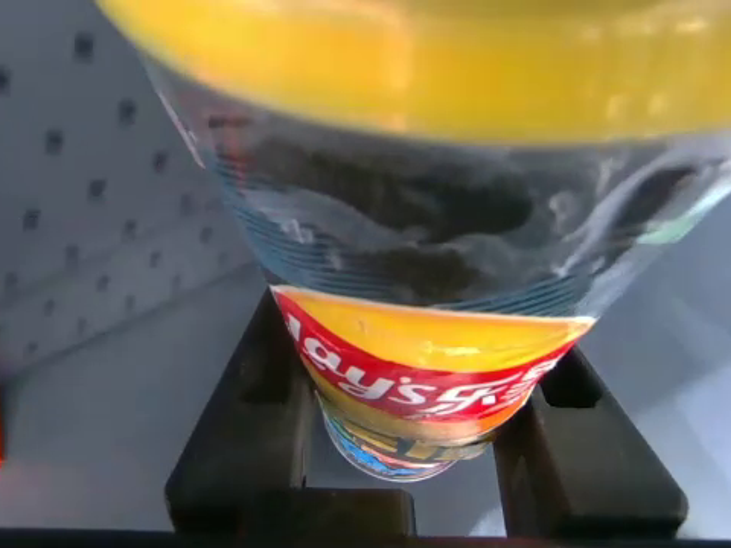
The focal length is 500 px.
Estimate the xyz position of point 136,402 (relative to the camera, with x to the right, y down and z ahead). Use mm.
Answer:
(-108, 60, 233)

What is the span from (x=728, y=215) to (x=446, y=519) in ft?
0.71

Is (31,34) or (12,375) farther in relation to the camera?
(12,375)

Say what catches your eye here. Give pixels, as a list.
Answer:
- held can (431,366)

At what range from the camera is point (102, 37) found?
14.2 cm

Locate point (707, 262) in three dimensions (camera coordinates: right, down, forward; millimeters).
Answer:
(173, -6, 256)

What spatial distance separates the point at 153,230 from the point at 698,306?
0.25 m

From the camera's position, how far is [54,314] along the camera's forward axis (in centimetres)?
21.9

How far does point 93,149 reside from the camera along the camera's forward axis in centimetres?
16.6

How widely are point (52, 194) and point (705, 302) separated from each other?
28.6cm

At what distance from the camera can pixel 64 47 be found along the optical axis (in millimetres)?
139

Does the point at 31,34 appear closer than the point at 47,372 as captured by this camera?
Yes

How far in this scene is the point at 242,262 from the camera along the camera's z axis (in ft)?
0.84

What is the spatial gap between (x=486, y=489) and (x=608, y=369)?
0.08m

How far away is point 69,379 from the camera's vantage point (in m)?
0.24

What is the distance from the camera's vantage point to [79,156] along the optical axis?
0.542 feet

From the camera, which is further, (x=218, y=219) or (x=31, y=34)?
(x=218, y=219)

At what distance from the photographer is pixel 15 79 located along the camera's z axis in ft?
0.46
